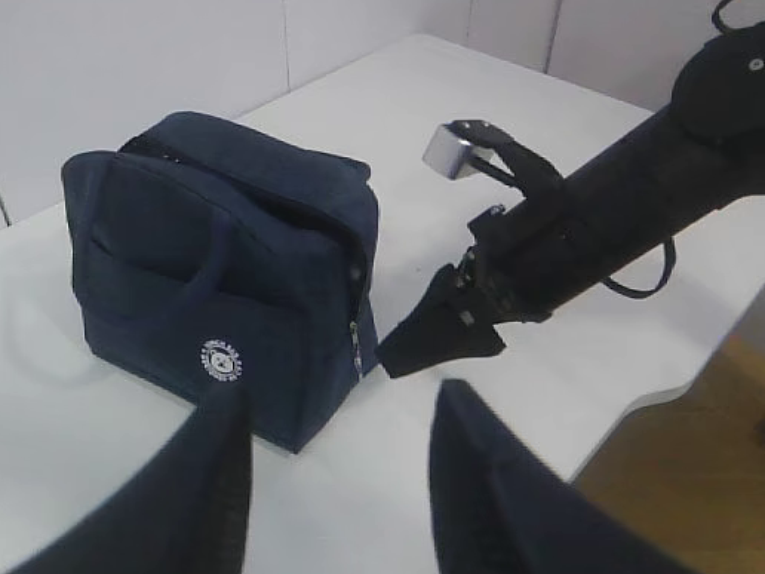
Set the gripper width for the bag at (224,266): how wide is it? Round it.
23 cm.
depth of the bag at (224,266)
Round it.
45 cm.
